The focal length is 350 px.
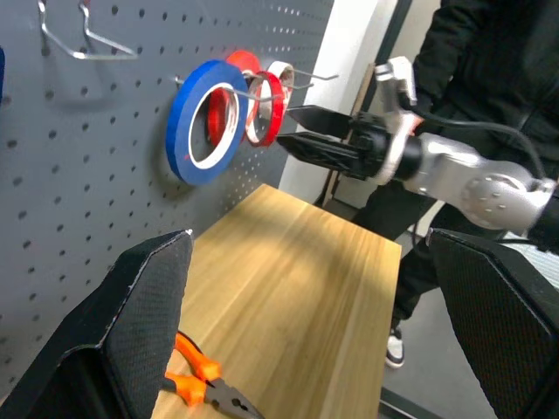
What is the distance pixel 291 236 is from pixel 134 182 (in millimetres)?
279

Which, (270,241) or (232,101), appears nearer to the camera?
(232,101)

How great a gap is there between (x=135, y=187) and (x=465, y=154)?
0.322 metres

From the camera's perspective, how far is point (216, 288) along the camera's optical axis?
1.336 feet

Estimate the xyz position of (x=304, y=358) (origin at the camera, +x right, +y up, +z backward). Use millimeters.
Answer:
(28, -153, -359)

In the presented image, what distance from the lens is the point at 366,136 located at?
347mm

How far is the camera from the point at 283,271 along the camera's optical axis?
0.465m

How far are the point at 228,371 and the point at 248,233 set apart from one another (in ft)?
0.734

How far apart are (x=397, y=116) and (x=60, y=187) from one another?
0.968 ft

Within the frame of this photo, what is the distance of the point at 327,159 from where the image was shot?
1.188 ft

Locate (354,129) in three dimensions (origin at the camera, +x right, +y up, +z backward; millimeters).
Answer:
(81, 88, -364)

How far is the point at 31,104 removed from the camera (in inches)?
7.89

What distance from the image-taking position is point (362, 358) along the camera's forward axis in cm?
37.8

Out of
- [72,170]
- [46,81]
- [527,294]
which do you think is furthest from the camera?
[72,170]

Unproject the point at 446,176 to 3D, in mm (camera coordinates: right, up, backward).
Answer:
(172, 36, -346)

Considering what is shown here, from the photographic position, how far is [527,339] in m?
0.063

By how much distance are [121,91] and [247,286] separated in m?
0.260

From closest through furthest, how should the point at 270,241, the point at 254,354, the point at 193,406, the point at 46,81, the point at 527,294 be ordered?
1. the point at 527,294
2. the point at 46,81
3. the point at 193,406
4. the point at 254,354
5. the point at 270,241

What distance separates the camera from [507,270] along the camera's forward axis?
0.233 ft

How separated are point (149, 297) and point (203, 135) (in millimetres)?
311

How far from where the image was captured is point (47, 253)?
0.852 ft

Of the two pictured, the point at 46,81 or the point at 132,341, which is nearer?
the point at 132,341
